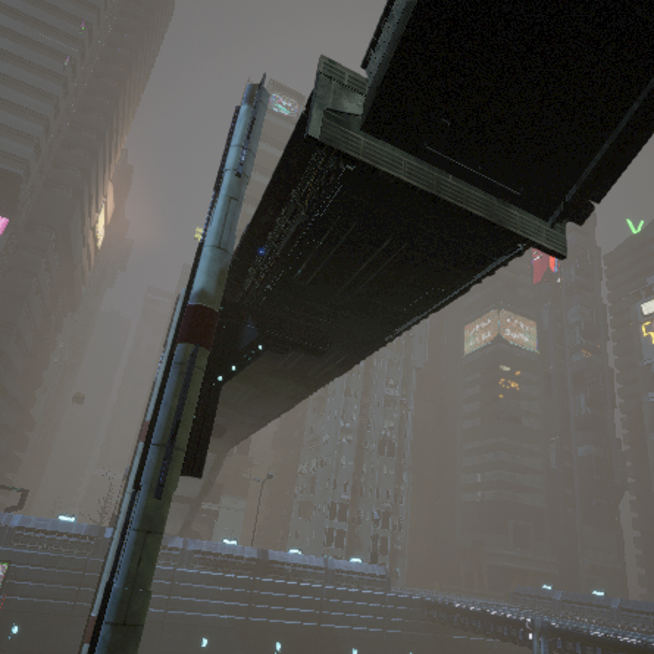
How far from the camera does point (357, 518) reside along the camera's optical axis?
56.3 meters

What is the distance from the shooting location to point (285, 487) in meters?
68.6

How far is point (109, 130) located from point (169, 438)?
2589 inches

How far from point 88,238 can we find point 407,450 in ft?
180

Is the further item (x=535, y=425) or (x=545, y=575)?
(x=535, y=425)

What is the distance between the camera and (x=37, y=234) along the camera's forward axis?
173 ft

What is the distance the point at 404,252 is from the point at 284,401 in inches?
479

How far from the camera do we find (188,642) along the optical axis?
31.3m

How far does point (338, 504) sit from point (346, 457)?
19.0ft

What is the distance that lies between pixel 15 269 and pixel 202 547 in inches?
1428

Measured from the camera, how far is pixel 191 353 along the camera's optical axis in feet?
36.1

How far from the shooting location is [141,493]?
9.82m

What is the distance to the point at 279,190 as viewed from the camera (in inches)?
416

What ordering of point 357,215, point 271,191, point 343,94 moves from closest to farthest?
point 343,94 → point 357,215 → point 271,191

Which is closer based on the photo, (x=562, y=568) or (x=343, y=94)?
(x=343, y=94)

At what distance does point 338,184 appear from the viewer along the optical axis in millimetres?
9198

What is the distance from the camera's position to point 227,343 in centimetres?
1272

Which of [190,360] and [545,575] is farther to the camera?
[545,575]

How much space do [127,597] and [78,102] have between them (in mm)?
67075

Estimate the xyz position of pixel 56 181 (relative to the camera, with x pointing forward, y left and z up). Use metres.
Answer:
(55.87, 31.05, 16.31)

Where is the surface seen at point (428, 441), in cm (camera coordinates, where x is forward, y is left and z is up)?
(7805, -1714, -1971)

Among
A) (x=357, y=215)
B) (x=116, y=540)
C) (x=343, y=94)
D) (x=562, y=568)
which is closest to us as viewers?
(x=343, y=94)

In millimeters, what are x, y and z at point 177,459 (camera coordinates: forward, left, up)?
(10270, 3373, -3008)
